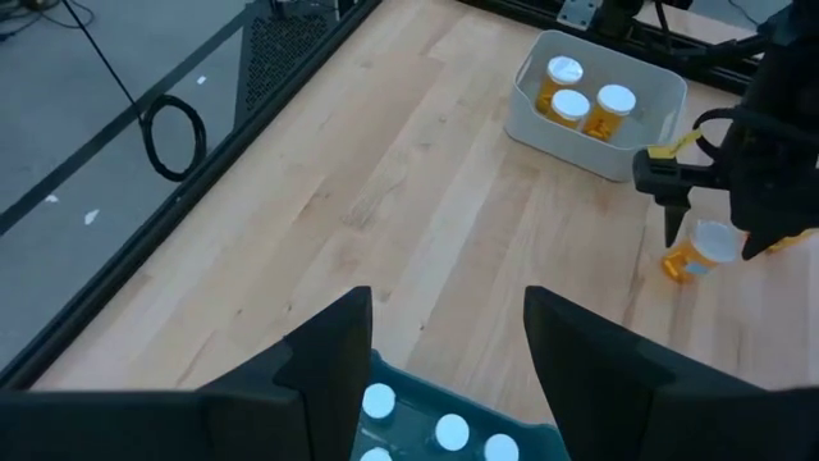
How far would the fingers have to move in a straight line to touch the round white cap at (451, 428)?
a: 49 centimetres
b: 25 centimetres
b
